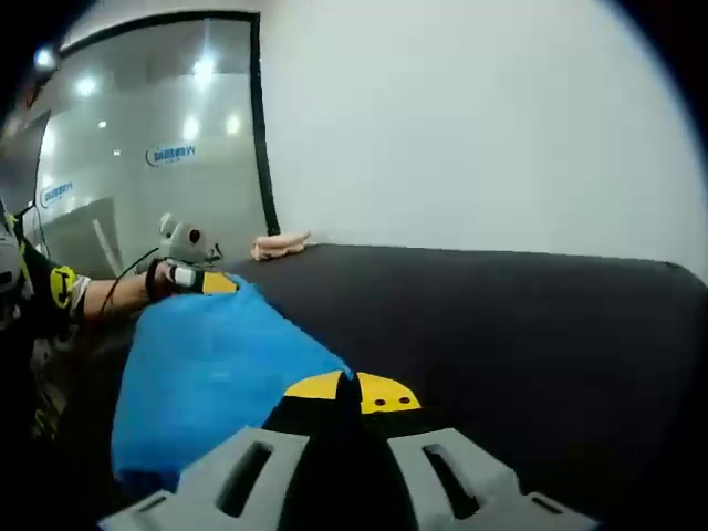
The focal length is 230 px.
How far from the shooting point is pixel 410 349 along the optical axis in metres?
0.167

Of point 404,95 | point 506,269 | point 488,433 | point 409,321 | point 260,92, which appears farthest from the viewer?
point 260,92

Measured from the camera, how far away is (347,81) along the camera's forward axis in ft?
1.694

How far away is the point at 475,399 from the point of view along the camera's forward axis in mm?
101

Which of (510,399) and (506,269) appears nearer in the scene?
(510,399)

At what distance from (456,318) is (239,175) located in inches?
42.81

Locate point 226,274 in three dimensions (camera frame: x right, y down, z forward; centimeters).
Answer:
(-16.7, 1.4, 27.7)

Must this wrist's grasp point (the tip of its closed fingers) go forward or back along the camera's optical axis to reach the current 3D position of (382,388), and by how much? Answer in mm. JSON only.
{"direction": "back", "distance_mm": 36}

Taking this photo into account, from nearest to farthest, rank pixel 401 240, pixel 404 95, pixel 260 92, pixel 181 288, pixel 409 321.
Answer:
pixel 409 321 < pixel 181 288 < pixel 404 95 < pixel 401 240 < pixel 260 92

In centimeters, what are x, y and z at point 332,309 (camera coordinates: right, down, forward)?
(-2.4, 5.3, 26.9)

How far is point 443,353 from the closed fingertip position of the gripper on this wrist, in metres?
0.060

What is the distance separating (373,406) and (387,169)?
54.2cm

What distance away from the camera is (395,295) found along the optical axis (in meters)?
0.276

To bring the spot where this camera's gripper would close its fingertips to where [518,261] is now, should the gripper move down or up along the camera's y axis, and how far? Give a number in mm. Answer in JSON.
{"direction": "up", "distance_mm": 59}

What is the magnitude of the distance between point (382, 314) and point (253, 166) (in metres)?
1.055

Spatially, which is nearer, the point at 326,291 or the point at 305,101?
the point at 326,291

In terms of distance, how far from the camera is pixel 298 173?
32.36 inches

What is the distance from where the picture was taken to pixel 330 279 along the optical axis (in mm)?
392

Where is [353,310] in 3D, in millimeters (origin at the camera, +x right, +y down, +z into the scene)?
(1, 52, 258)

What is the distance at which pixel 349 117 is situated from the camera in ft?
1.848

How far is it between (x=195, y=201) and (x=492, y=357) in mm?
1102

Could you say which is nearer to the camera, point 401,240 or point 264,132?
point 401,240

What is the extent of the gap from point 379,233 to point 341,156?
259mm

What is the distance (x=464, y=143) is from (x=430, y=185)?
0.396 ft

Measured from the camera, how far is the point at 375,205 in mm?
598

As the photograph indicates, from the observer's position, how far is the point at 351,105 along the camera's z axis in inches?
21.29

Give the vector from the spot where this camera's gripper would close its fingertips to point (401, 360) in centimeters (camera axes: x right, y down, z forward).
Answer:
(2.3, 1.4, 2.8)
